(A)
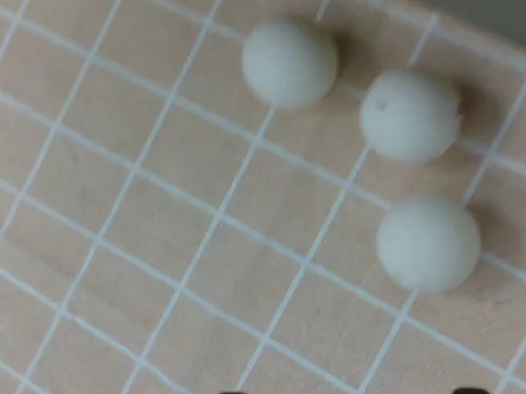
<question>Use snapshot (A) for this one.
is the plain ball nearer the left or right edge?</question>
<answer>right</answer>
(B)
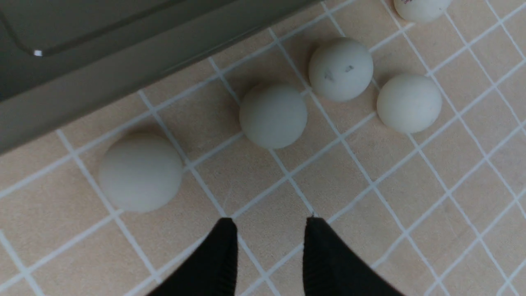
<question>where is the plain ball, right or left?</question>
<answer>left</answer>
